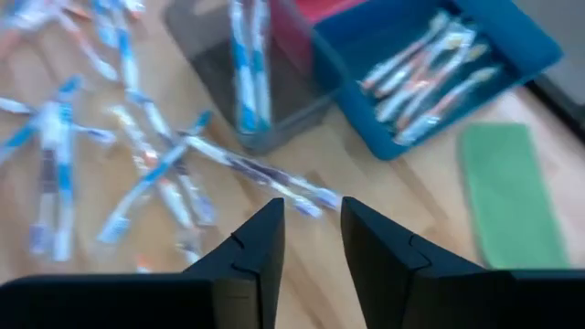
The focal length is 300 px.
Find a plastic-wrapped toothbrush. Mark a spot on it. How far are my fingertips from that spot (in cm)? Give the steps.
Where the fingertips would meet: at (320, 212), depth: about 10.9 cm
Plastic-wrapped toothbrush: at (212, 151), depth: about 33.5 cm
Ahead = object depth - fingertip depth = 33.5 - 10.9 = 22.6 cm
Right of the fingertips: about -9.9 cm
Down from the fingertips: about -3.1 cm
Straight-line distance = sqrt(ahead^2 + right^2 + down^2) = sqrt(22.6^2 + (-9.9)^2 + (-3.1)^2) = 24.9 cm
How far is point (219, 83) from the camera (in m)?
0.391
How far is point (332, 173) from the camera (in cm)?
35.8
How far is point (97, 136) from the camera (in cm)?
35.4
